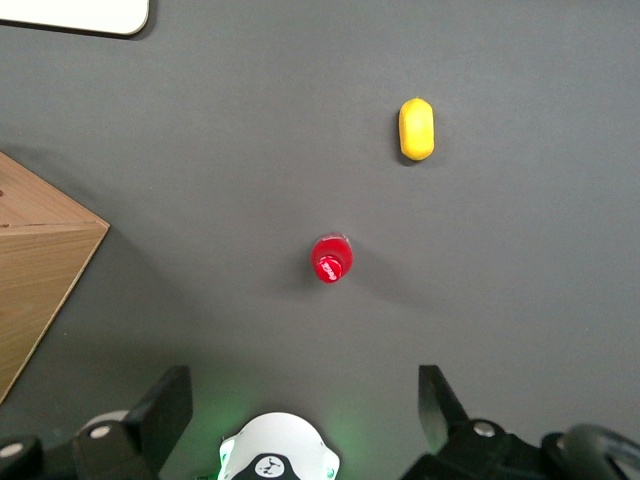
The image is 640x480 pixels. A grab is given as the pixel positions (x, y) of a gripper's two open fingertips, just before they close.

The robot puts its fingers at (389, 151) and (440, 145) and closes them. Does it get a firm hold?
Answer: Yes

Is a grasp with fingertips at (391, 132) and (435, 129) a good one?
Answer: Yes

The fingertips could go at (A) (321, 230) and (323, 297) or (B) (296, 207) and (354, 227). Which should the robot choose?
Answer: A

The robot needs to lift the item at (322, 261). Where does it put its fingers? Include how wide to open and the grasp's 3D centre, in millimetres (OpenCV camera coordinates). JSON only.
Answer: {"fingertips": [[303, 276], [353, 246]], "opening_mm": 64, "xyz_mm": [4, 23, 425]}

